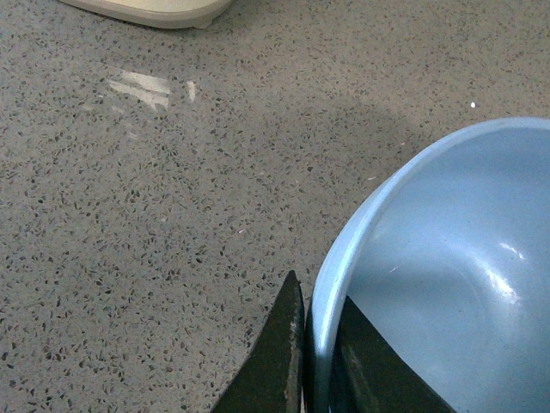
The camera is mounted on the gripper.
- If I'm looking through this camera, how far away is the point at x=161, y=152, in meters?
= 0.179
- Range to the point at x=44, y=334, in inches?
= 5.7
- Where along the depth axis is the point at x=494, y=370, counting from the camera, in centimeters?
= 12.9
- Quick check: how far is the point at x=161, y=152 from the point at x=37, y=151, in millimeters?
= 61
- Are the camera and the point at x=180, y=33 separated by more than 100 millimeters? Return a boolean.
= True
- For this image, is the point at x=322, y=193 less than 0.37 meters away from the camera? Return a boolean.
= True
